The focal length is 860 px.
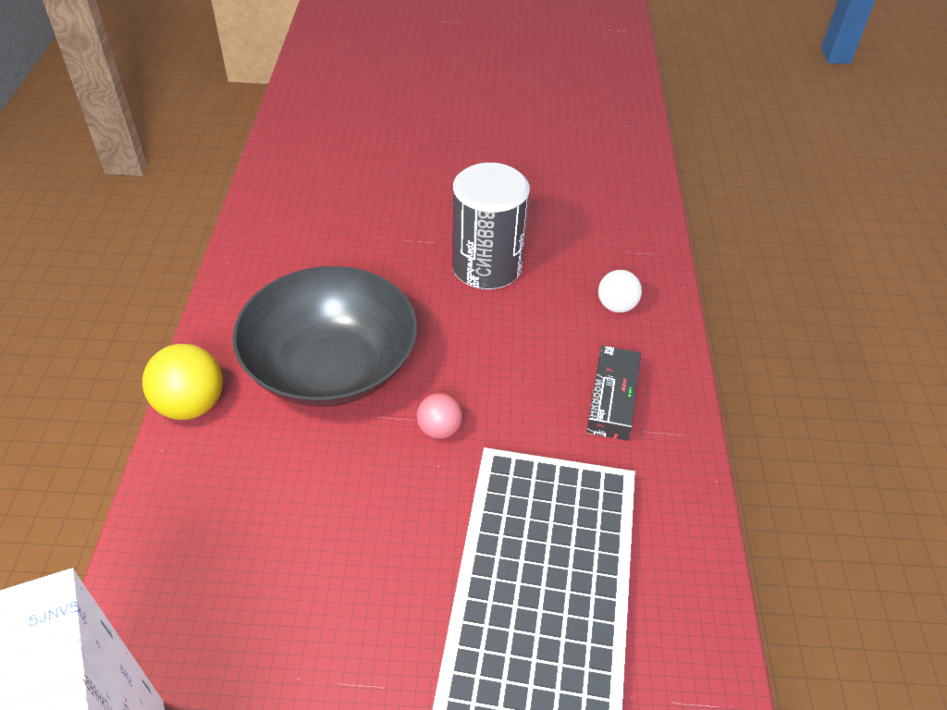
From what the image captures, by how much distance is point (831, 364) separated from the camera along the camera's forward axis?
1667 millimetres

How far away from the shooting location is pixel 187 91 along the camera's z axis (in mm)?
2221

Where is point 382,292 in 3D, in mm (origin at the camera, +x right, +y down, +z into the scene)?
(-87, -60, 826)

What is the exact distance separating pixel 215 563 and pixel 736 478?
3.421ft

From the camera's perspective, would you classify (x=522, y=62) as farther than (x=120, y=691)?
Yes

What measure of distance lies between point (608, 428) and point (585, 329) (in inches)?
5.20

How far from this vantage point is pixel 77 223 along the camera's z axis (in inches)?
73.81

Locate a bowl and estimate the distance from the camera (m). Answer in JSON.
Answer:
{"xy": [325, 335], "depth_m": 0.837}

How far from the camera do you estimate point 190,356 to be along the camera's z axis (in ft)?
2.414

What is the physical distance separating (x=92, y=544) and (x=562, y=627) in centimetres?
99.9

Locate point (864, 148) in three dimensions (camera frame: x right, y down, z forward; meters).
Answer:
(0.970, -0.513, 2.143)

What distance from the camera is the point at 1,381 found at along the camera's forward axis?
5.190 feet

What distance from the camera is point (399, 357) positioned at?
0.789 metres

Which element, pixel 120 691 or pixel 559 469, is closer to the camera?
pixel 120 691

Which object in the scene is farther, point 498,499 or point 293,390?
point 293,390

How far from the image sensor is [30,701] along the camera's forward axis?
16.23 inches

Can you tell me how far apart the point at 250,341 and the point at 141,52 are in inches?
74.15

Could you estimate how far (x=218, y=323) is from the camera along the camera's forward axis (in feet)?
2.786
